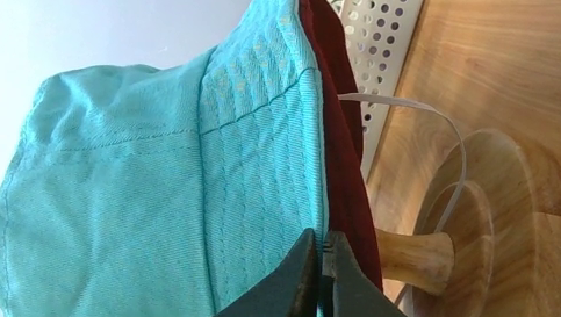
### In this picture, how far from the camera is point <100, 267>? (in m) Format: JSON
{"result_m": 0.185}

### the depth at point <294, 59>? (in m) Format: JSON
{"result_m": 0.164}

### Point <429, 312> is how far from point <100, 267>? (in m) Format: JSON
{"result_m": 0.169}

### Distance between point <294, 59> and point <180, 136> please
(in m) Format: JSON
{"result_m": 0.051}

### Judging from the image, how far is point <261, 309> from point <33, 166>? (in m) Format: JSON
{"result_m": 0.147}

### I need to know if point <261, 309> is closer than 0.2m to the camera. Format: JSON
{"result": true}

